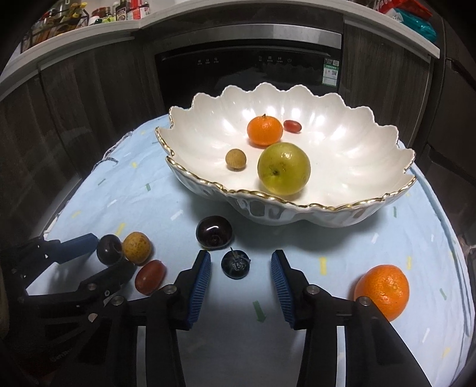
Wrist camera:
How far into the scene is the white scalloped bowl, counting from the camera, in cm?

17.3 cm

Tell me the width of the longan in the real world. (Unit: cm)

2.3 cm

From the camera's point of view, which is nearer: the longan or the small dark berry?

The small dark berry

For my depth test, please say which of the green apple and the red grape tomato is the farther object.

The red grape tomato

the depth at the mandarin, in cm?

21.3 cm

